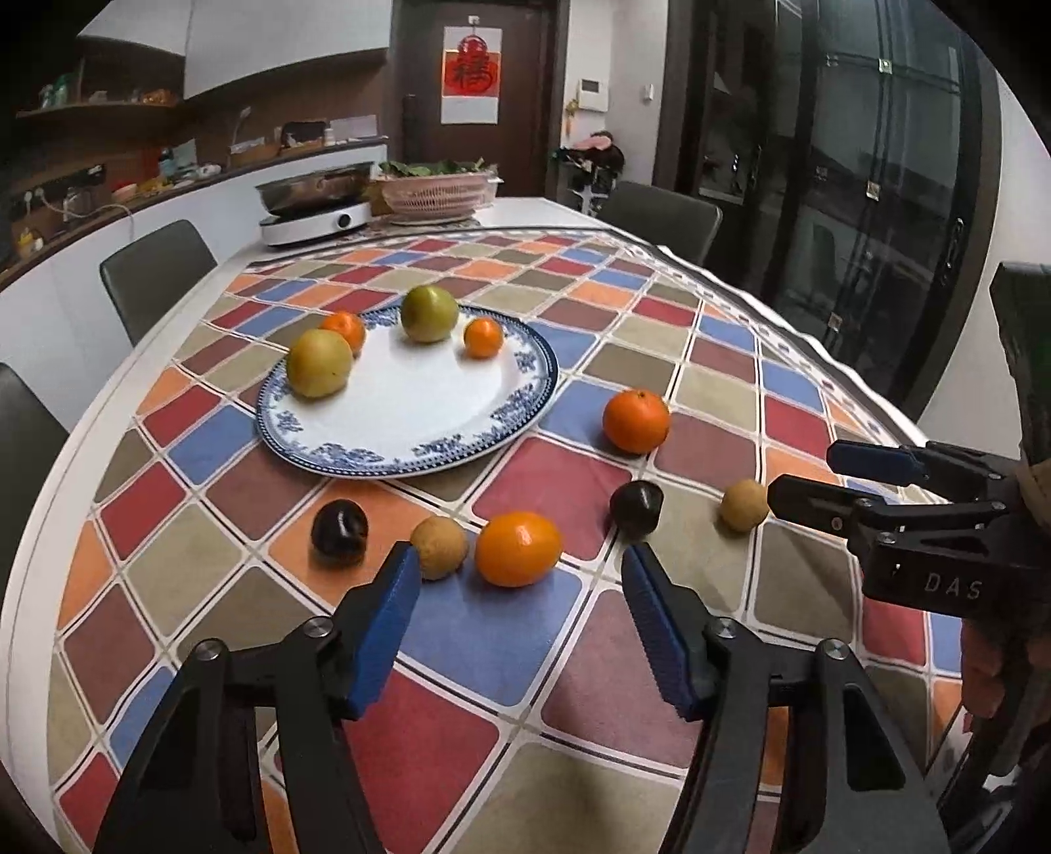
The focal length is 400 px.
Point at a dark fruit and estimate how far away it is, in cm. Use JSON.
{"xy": [636, 502], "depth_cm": 18.1}
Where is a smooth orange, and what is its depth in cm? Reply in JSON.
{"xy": [519, 546], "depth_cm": 15.6}
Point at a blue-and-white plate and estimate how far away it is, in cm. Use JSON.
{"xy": [414, 407], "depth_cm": 25.6}
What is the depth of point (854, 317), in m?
0.94
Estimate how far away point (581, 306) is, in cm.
40.1
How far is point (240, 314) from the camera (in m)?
0.39
